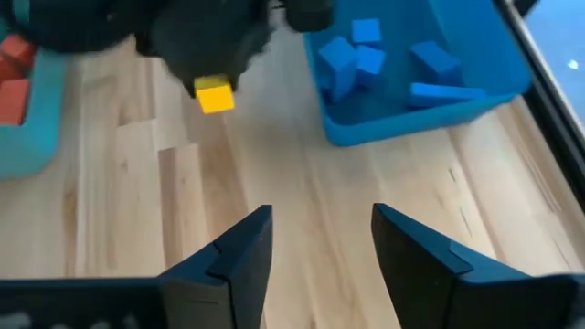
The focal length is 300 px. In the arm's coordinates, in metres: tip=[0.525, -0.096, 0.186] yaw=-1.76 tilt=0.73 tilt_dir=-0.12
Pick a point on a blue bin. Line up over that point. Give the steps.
Blue bin: pixel (468, 24)
Going straight down, the gripper lands at: (320, 255)
Offset right in the picture ≈ 0.164 m
Offset up in the picture ≈ 0.234 m
Picture right, in the arm's axes = (cos(yaw), sin(yaw)) = (cos(-1.76), sin(-1.76)) = (-0.188, -0.982)
Picture up, in the arm's axes = (-sin(yaw), cos(yaw)) = (0.982, -0.188)
Move = offset right × picture right + offset up × picture up = 0.164 × (-0.188, -0.982) + 0.234 × (0.982, -0.188) = (0.199, -0.205) m
New position = tip + move = (0.525, -0.096) + (0.199, -0.205) = (0.724, -0.301) m
Distance to move = √(0.199² + (-0.205)²) = 0.286 m
Lined up to begin with (within 0.02 m)? 0.286 ≥ 0.02, so no
